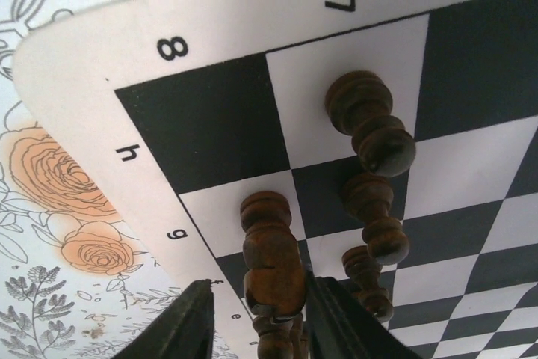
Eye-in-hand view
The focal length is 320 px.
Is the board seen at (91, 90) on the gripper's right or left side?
Left
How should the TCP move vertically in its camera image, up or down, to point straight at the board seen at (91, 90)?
Up
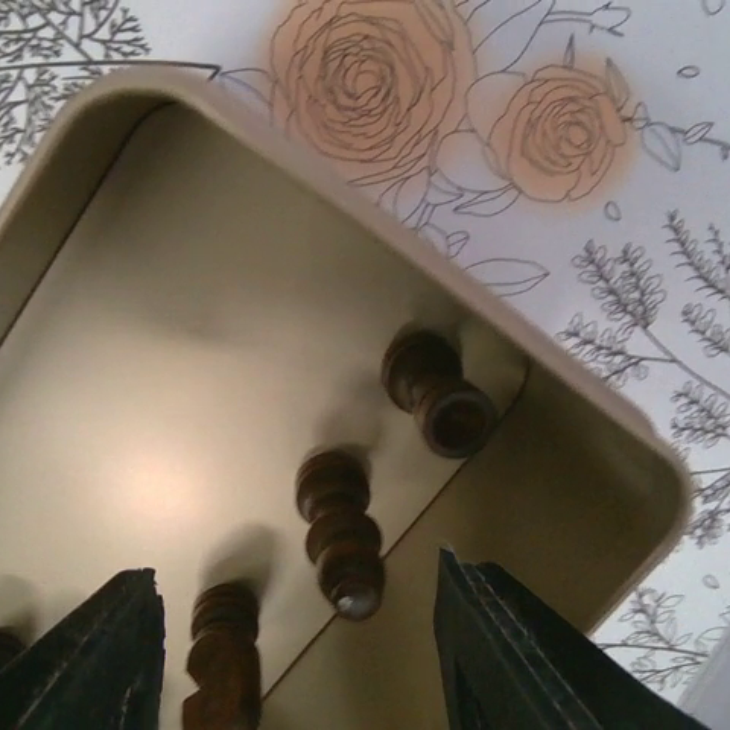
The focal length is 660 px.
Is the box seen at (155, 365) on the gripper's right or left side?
Left
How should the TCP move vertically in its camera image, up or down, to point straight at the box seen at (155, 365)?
Up
